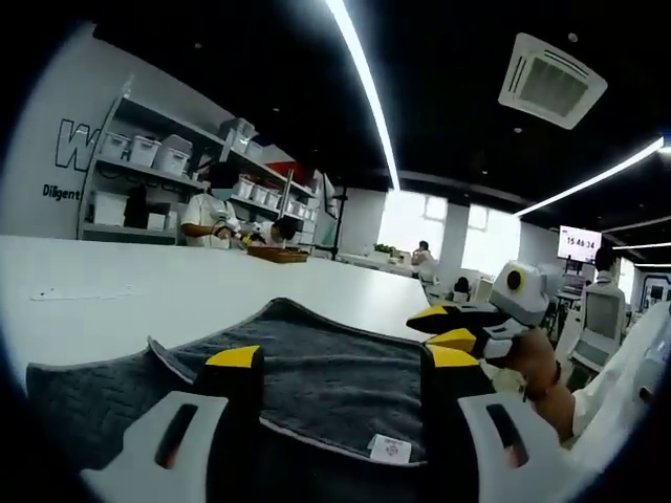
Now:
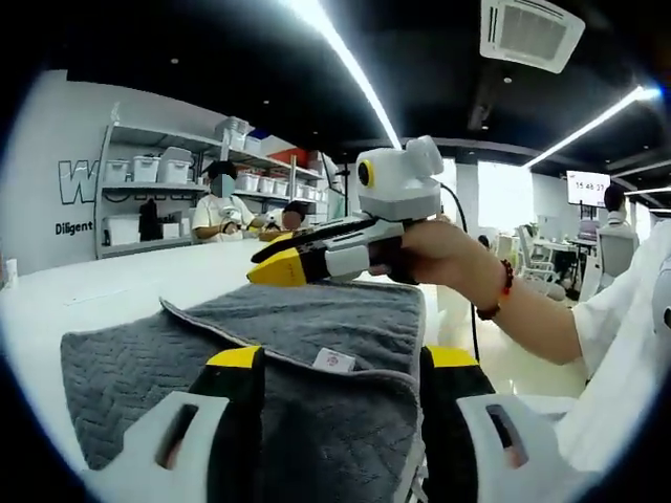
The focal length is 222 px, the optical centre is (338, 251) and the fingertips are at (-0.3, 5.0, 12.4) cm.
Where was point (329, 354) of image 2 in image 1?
[387, 442]
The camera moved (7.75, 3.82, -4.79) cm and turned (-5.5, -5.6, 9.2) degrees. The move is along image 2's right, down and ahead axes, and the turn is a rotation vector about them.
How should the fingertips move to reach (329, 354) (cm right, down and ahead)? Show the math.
Match in image 1: (387, 442)
Lens distortion: too large to triangulate
Depth ≈ 17.4 cm
Right of the camera ≈ -0.8 cm
Down from the camera ≈ 8.8 cm
From the fingertips = (right, down, depth) − fingertips = (-0.8, 8.8, 17.4) − (-0.3, 5.0, 12.4) = (-0.5, 3.8, 5.0) cm
Between the fingers? no
